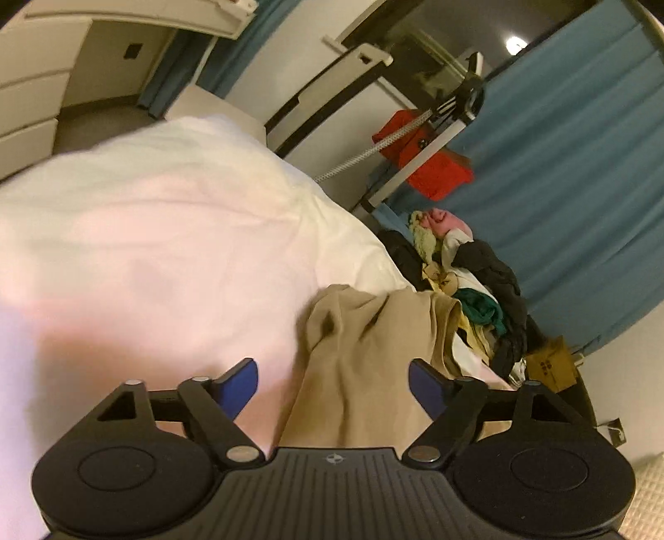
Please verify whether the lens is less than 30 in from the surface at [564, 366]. No
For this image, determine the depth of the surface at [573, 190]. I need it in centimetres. Approximately 109.5 cm
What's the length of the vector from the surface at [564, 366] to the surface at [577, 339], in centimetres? Approximately 37.9 cm
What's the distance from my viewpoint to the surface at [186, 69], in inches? Approximately 42.7 in
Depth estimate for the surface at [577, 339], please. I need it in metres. Approximately 1.494 m
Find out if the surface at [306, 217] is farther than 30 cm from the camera Yes
